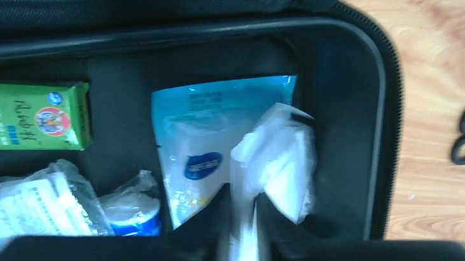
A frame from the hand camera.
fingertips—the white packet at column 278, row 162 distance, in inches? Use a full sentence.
From the end effector fingertips to the white packet at column 278, row 162 it is 1.0 inches.
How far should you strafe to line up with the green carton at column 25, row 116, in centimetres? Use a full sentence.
With respect to the gripper tips, the lateral displacement of the green carton at column 25, row 116 is 10.6 centimetres to the left.
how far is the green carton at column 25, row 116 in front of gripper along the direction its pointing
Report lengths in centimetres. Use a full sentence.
Moving straight along its axis, the tool tip reaches the level of the green carton at column 25, row 116 after 1.6 centimetres.
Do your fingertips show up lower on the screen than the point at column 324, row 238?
No.
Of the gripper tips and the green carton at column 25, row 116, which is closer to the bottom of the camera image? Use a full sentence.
The gripper tips are closer to the bottom edge than the green carton at column 25, row 116.
